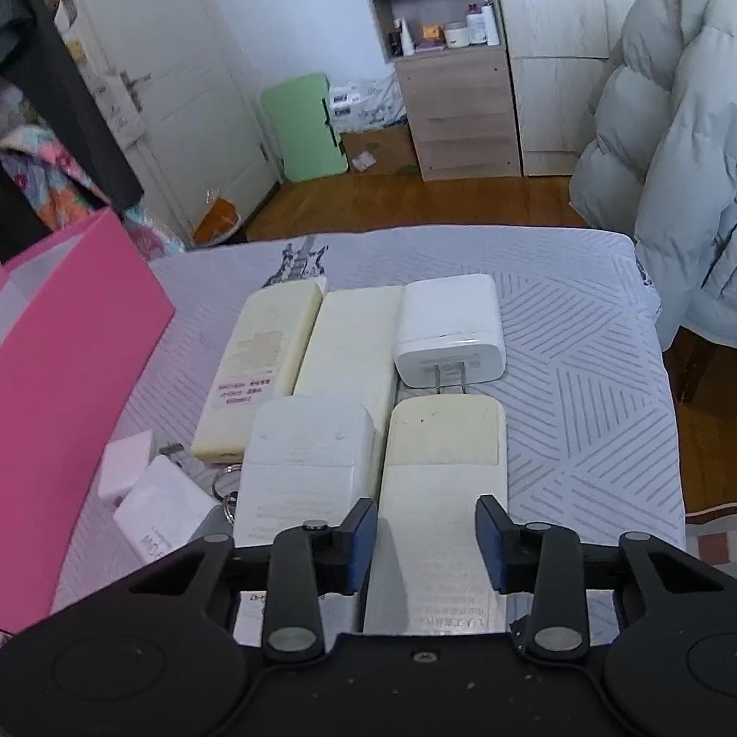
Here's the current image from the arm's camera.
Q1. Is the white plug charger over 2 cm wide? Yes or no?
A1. yes

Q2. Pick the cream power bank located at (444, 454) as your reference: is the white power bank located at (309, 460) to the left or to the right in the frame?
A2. left

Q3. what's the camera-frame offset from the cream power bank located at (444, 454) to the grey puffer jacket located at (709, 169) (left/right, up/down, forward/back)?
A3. 36.0 cm to the right, then 32.7 cm up, then 24.8 cm forward

